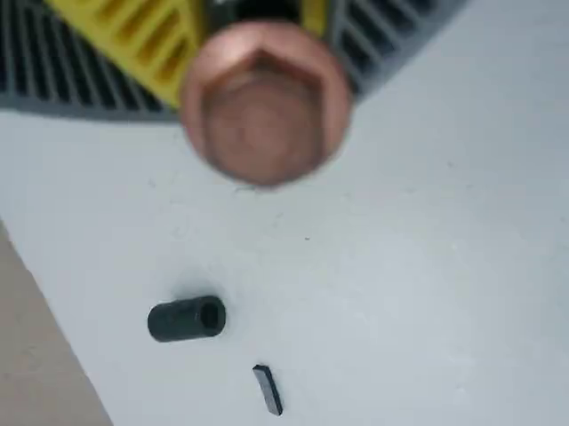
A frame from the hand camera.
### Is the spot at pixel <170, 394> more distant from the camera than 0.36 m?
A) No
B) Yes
A

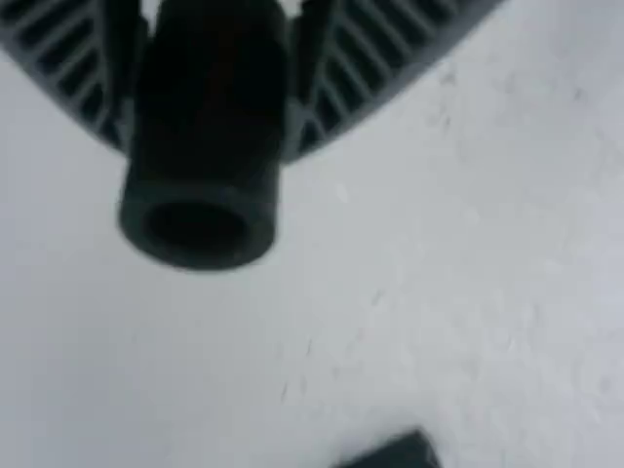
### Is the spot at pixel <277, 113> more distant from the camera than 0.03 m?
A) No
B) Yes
B

